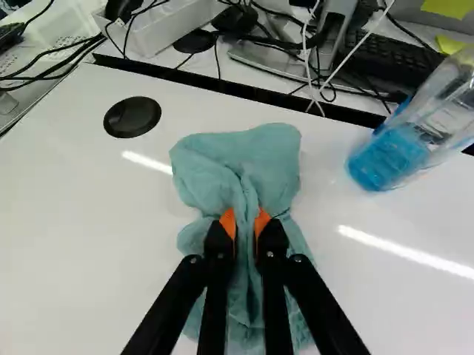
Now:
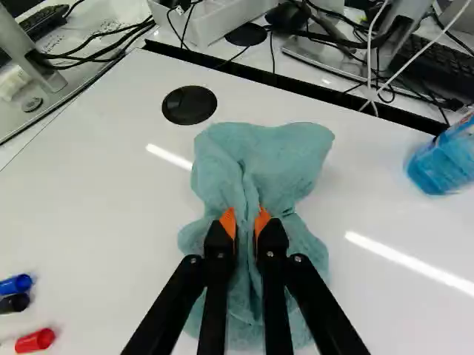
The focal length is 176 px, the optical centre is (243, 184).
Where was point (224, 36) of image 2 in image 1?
[172, 44]
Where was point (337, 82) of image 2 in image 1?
[282, 84]
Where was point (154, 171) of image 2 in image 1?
[91, 189]
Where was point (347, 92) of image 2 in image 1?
[292, 93]
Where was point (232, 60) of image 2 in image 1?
[178, 68]
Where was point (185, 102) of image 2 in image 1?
[126, 115]
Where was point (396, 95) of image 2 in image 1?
[338, 93]
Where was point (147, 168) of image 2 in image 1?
[84, 186]
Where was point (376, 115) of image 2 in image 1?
[323, 115]
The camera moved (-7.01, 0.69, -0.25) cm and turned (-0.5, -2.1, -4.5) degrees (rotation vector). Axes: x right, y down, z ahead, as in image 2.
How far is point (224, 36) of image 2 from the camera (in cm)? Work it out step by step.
Same point in image 1: (172, 44)
Lens distortion: small
Without the rotation = (172, 44) rotated by (0.5, 2.1, 4.5) degrees = (190, 38)
Parallax in x = 190 - 224 = -34 px
Pixels from centre = 190 - 243 = -53 px
Depth = (focal length * move right - pixels from centre * move ahead) / parallax = (176 * (-7.01) - (-53) * (-0.25)) / (-34) = (-1233.76 - 13.25) / (-34) = -1247.01 / (-34) = 36.7 cm
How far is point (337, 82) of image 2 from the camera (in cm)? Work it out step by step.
Same point in image 1: (282, 84)
Lens distortion: small
Without the rotation = (282, 84) rotated by (0.5, 2.1, 4.5) degrees = (297, 85)
Parallax in x = 297 - 337 = -40 px
Pixels from centre = 297 - 243 = 54 px
Depth = (focal length * move right - pixels from centre * move ahead) / parallax = (176 * (-7.01) - 54 * (-0.25)) / (-40) = (-1233.76 - (-13.5)) / (-40) = -1220.26 / (-40) = 30.5 cm
